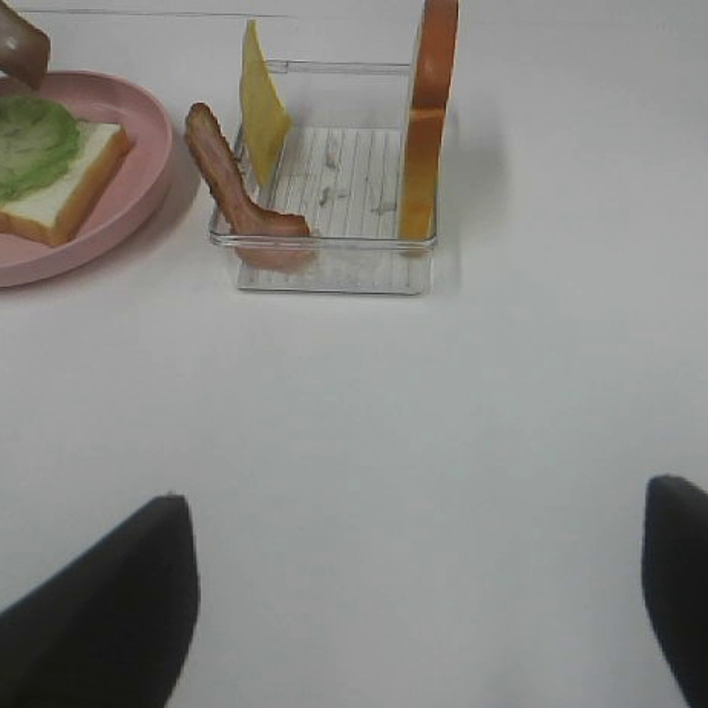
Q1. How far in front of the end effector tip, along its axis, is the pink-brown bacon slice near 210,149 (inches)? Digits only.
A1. 13.8

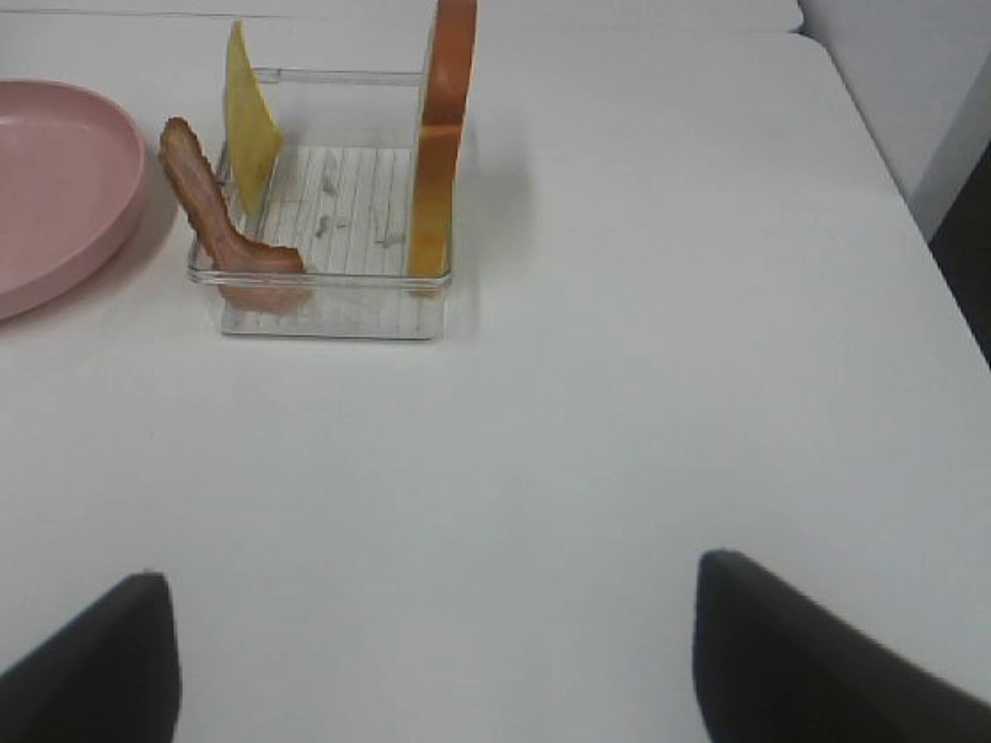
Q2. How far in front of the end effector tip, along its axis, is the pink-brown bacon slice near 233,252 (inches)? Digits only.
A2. 13.7

